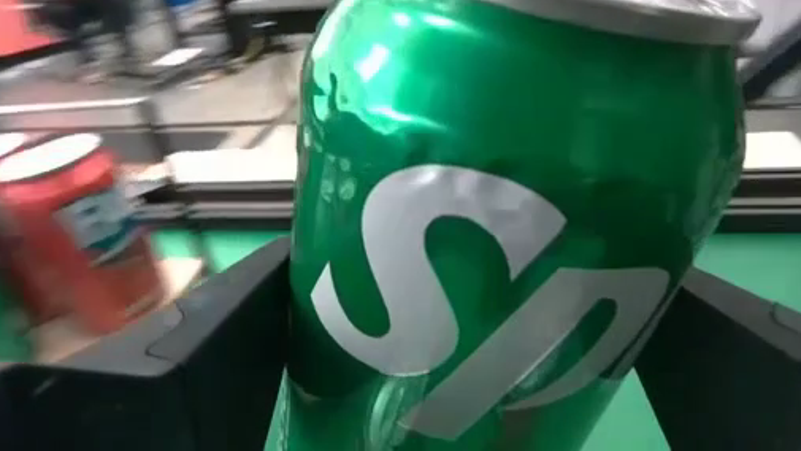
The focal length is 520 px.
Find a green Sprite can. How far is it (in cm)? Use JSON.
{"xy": [522, 124], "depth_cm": 6.4}
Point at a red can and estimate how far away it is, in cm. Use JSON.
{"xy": [64, 204], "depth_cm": 29.0}
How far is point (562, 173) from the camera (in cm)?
6.4
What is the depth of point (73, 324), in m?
0.332
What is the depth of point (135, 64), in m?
4.104
